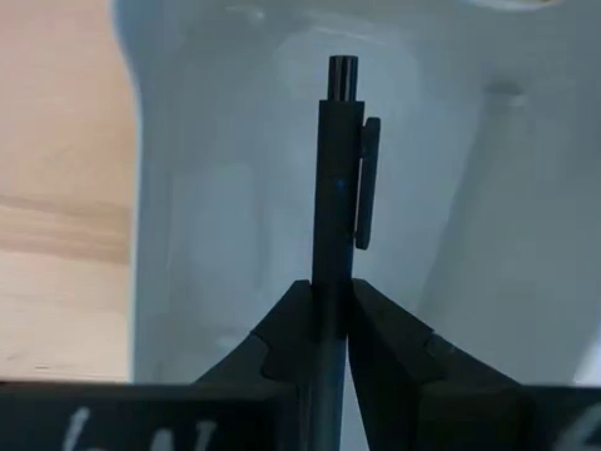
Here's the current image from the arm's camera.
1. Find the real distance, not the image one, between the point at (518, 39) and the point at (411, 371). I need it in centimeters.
approx. 15.4cm
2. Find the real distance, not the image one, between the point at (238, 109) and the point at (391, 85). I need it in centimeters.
approx. 6.0cm
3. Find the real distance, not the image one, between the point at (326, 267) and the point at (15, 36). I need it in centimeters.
approx. 12.9cm
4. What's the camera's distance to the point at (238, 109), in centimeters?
approx. 15.3cm
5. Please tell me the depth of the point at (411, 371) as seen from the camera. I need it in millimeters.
approx. 64mm
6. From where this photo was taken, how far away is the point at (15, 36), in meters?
approx. 0.132m
